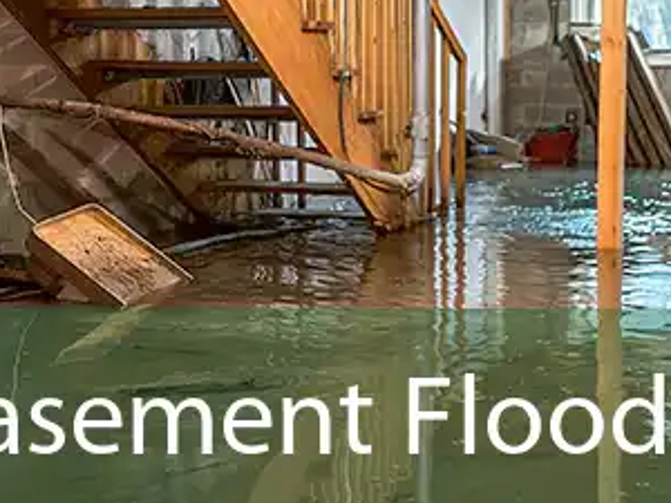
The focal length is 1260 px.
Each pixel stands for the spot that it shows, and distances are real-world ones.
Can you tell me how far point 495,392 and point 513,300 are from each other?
1500 mm

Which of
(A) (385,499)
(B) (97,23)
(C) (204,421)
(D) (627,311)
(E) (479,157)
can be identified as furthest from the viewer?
(E) (479,157)

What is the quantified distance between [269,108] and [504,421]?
356 centimetres

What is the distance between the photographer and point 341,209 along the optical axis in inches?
330

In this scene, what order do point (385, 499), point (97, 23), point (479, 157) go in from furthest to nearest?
1. point (479, 157)
2. point (97, 23)
3. point (385, 499)

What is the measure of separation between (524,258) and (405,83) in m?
1.50

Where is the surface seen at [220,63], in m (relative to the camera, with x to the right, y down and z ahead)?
(-0.54, -0.90, 6.14)

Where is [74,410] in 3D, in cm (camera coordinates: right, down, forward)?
(-68, 42, 346)

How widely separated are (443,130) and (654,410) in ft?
16.0

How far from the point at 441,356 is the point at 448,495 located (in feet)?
4.36

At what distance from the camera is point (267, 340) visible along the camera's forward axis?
4.27 meters

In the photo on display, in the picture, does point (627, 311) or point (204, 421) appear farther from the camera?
point (627, 311)

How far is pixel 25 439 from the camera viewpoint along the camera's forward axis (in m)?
3.22

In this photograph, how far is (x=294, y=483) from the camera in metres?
2.77

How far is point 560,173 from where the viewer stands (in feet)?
37.2

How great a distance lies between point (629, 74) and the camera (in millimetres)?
11769

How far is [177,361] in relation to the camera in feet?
13.1

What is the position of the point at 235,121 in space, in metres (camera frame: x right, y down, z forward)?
(-0.59, -0.78, 7.67)

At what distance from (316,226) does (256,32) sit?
236 cm

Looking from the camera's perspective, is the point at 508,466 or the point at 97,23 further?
the point at 97,23

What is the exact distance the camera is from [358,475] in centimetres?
281

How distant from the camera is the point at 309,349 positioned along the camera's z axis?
162 inches
